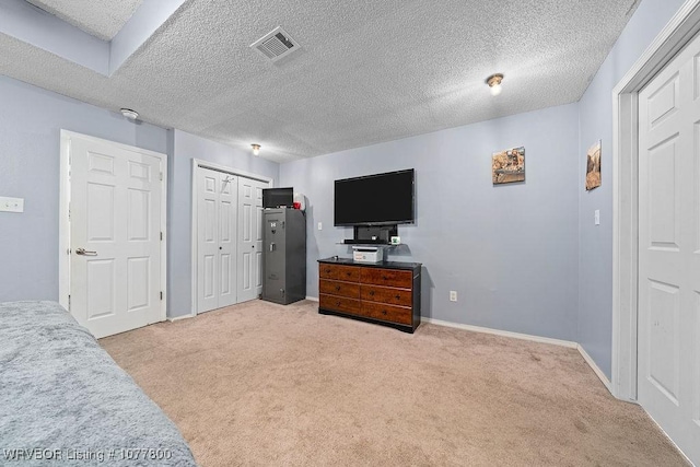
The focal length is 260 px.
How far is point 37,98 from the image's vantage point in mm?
2316

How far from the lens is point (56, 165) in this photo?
7.93ft

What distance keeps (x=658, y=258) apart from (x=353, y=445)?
1986mm

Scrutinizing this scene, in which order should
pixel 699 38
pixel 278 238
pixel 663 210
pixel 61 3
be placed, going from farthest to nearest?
pixel 278 238 > pixel 61 3 > pixel 663 210 > pixel 699 38

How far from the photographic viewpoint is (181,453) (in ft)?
1.66

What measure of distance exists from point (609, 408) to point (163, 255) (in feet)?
14.1

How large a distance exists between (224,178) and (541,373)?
13.9 feet

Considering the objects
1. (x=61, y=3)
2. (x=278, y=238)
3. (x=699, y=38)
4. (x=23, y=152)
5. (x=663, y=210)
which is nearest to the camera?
(x=699, y=38)

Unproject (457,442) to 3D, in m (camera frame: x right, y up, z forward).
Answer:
(0.57, -1.11, 1.38)

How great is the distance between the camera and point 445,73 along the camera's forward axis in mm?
2100

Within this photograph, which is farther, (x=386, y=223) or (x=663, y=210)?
(x=386, y=223)

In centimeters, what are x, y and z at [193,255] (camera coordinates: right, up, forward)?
(-206, -29, 341)

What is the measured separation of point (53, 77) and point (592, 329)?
4.93 meters

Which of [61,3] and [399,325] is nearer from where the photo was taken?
[61,3]

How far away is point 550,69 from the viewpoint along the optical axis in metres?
2.04

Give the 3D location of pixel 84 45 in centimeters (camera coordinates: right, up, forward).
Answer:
(-204, 145, 200)

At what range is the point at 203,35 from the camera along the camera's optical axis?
67.2 inches

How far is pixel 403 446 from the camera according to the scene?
134cm

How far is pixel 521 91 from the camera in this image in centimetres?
235

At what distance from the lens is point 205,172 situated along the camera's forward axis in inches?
140

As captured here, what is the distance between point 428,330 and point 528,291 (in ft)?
3.67

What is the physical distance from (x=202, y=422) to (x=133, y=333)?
1.98m
